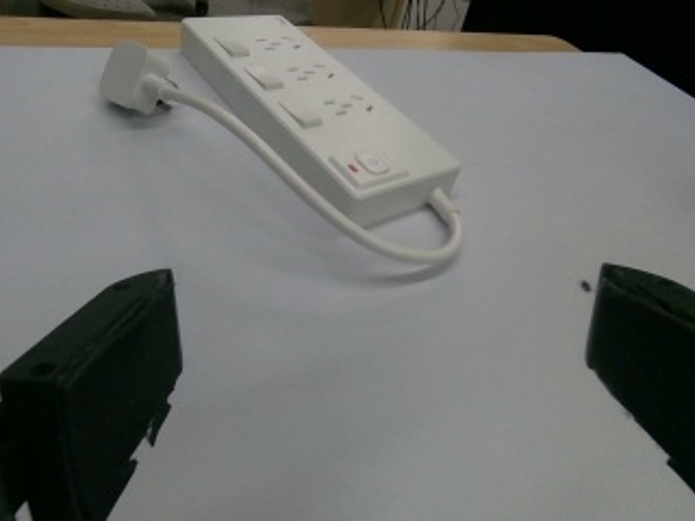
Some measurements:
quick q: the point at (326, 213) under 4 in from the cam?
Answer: no
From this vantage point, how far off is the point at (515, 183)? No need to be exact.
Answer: 13 in
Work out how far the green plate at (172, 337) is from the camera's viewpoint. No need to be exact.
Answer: I don't see the green plate anywhere in the frame.
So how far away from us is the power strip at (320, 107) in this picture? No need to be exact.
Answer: 12 in
